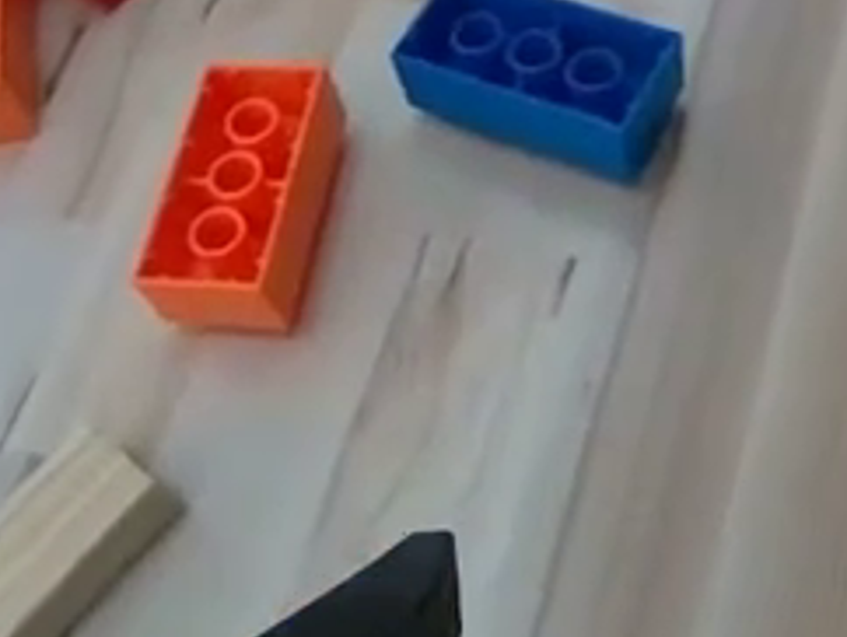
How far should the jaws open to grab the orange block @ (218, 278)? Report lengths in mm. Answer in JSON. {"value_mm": 37}
